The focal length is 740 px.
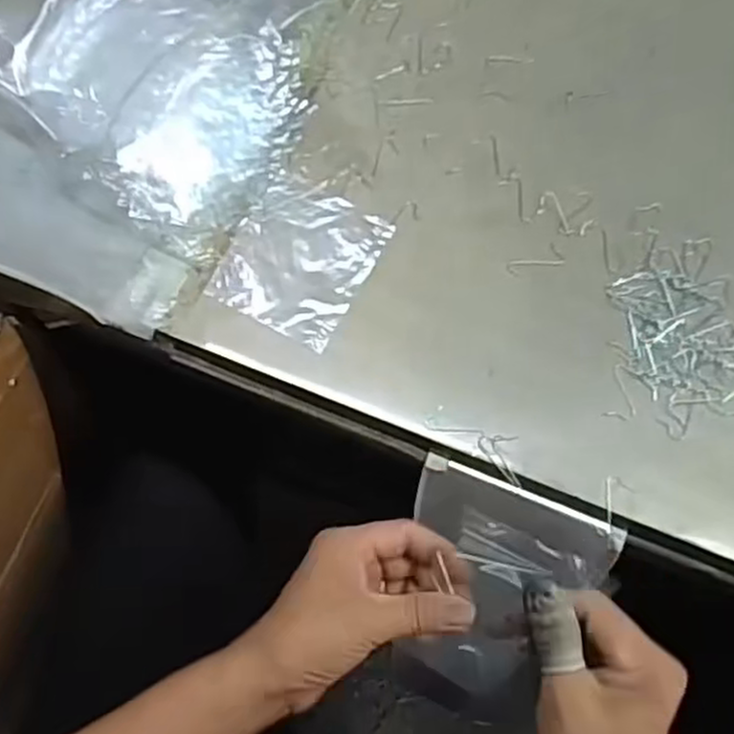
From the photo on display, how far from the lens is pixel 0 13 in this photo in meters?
0.51

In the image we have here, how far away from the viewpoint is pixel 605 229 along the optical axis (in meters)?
0.50

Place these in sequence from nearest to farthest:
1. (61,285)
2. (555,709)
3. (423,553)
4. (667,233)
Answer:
(555,709) → (423,553) → (61,285) → (667,233)

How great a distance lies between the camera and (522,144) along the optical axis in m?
0.53

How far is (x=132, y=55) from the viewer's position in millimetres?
513

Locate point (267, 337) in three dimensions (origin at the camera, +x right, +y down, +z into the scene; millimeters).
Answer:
(-62, -15, 450)

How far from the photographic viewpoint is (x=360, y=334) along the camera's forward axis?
1.500 ft

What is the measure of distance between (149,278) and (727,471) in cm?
35.8

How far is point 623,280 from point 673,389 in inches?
3.01

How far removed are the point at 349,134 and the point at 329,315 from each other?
0.451ft

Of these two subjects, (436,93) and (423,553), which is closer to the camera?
(423,553)

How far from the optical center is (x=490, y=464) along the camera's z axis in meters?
0.43

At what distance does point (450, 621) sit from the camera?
1.183 feet

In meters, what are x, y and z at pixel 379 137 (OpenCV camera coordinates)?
(0.005, -0.149, 0.523)

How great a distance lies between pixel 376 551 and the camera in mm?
384

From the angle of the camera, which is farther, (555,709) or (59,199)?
(59,199)

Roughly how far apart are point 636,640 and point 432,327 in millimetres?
209

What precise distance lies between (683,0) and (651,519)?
0.38 m

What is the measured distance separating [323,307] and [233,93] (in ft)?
0.56

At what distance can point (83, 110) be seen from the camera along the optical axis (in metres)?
0.49

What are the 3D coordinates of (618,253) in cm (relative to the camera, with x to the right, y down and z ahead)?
(15.4, -6.7, 49.6)

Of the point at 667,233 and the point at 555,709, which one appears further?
the point at 667,233

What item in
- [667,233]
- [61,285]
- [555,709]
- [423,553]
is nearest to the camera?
[555,709]
